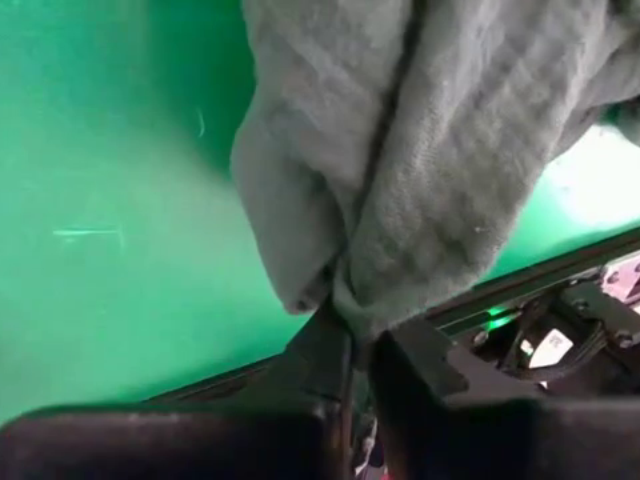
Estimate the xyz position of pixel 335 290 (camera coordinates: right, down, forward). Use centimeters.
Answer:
(0.3, 1.0, 8.8)

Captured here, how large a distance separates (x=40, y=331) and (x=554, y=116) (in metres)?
0.159

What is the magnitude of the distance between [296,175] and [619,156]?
0.223m

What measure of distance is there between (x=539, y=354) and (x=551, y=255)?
0.059m

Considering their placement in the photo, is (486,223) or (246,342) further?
(246,342)

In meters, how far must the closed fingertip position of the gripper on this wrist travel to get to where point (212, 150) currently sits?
0.067

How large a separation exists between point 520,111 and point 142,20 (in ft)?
0.294

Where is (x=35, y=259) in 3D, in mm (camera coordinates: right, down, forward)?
(-84, 6, 128)

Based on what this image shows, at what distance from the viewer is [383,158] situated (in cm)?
8.3

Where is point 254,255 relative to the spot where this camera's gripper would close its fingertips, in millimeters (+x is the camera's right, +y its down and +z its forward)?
(-35, -13, 54)

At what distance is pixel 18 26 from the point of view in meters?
0.096

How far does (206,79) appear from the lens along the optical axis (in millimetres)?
120

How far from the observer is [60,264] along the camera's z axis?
0.133 meters

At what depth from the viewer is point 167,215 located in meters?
0.139

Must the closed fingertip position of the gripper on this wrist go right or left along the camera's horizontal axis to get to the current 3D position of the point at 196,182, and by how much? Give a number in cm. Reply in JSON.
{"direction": "left", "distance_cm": 4.9}

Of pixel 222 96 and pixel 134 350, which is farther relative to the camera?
pixel 134 350

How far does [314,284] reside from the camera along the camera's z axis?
0.094m

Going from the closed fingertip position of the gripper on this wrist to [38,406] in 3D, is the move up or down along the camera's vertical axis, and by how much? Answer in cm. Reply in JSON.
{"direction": "down", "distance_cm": 4.3}

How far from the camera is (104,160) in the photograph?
4.75 inches

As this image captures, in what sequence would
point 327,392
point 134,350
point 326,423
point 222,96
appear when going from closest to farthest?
point 326,423
point 327,392
point 222,96
point 134,350

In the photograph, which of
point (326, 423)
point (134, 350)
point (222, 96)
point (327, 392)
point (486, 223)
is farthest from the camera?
point (134, 350)

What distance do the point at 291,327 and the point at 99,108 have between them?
0.118 metres

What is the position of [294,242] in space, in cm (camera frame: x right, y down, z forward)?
(-0.6, 0.0, 9.3)

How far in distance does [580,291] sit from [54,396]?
0.844 feet

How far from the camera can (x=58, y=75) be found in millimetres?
105

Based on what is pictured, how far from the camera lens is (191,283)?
158 mm

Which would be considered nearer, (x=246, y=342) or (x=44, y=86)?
(x=44, y=86)
